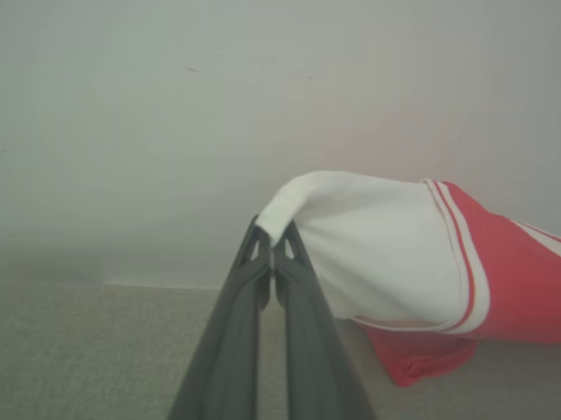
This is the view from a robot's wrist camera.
Q1. If I'm looking through this camera, how far away is the spot at (415,352)?
A1. 10.2 inches

Q2. Give an estimate of the distance between the spot at (496,93) and the spot at (18,200).
A2. 23.9 inches

Q3. In terms of distance from the camera, does the spot at (89,83) exceed the spot at (127,268)? Return a boolean.
A3. false

